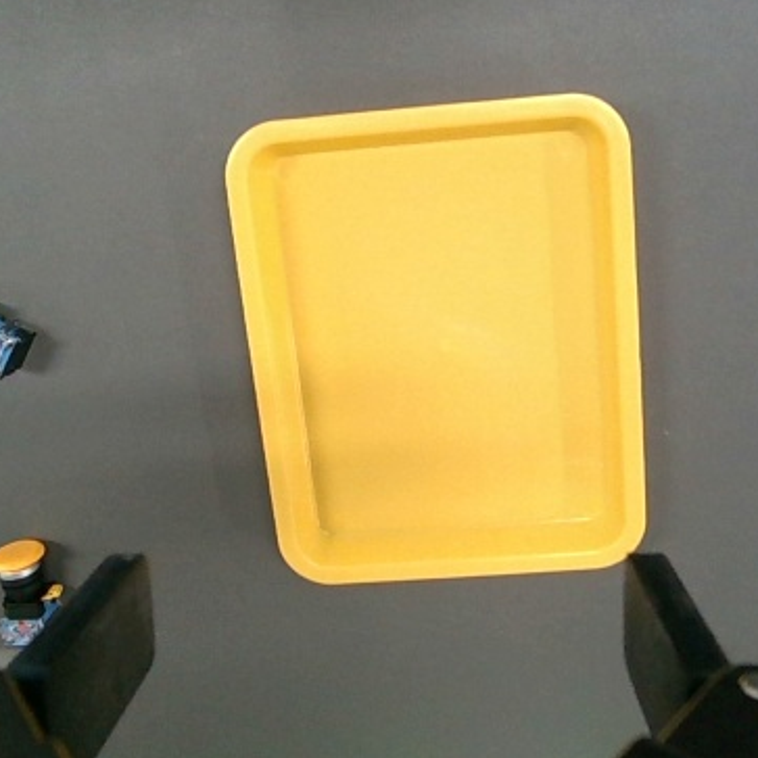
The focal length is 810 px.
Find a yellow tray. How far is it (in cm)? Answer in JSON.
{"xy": [435, 253], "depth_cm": 56.6}
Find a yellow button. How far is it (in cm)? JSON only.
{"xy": [17, 556], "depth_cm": 61.5}
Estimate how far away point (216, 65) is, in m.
0.552
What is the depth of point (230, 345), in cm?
59.2
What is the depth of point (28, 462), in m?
0.622
